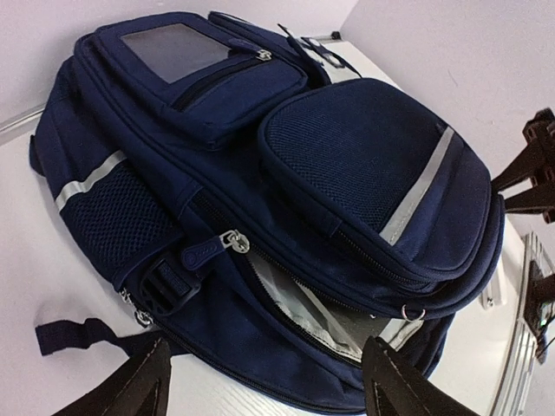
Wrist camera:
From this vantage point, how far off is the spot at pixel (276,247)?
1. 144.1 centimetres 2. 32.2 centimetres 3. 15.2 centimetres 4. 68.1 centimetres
3.

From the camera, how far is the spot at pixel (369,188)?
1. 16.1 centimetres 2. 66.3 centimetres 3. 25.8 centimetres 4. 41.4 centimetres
1.

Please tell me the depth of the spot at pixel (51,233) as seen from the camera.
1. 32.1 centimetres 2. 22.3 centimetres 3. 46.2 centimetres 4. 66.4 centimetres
2.

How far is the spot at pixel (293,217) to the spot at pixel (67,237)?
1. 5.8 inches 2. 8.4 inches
2.

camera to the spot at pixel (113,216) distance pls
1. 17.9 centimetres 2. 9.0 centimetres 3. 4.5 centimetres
1.

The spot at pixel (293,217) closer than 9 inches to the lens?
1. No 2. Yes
2.

